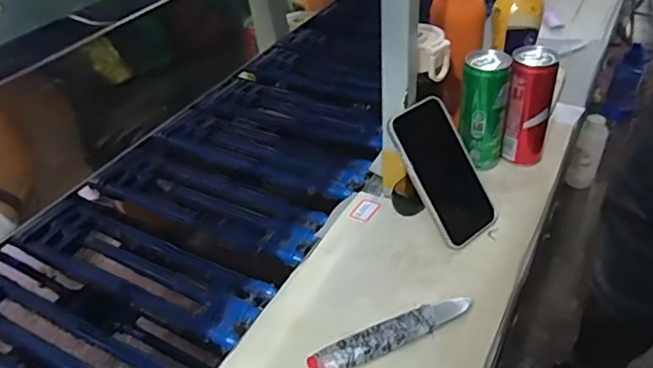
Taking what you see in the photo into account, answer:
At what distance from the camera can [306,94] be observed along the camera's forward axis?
1.03m

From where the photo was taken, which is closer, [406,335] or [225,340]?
[406,335]

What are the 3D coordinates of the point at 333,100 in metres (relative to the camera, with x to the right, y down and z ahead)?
(0.014, -0.158, 1.011)

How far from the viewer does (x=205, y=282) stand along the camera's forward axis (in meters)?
0.67

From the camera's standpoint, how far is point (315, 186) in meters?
0.80

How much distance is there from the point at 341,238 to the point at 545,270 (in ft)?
3.31

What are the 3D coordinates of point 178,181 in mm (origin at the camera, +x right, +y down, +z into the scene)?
(-222, -3, 818)

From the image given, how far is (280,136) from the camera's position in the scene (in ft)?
3.02

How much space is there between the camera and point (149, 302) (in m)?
0.66

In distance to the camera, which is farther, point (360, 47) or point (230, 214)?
point (360, 47)

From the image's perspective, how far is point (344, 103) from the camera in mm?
999

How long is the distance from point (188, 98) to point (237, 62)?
4.31 inches

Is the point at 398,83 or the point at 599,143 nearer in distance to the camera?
the point at 398,83

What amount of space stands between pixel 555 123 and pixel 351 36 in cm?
56.1

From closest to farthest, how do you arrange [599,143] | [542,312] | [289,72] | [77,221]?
[77,221], [289,72], [542,312], [599,143]

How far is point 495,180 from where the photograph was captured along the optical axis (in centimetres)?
67.5

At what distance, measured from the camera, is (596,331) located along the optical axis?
89.9 centimetres

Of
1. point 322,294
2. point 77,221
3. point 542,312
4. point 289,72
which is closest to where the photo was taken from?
point 322,294

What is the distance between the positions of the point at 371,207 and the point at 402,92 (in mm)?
150

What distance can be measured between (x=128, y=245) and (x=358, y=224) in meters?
0.33

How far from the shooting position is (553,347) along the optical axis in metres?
1.24

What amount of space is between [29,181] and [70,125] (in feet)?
0.35

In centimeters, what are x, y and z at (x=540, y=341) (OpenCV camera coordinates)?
(51.2, 37.7, 124.8)
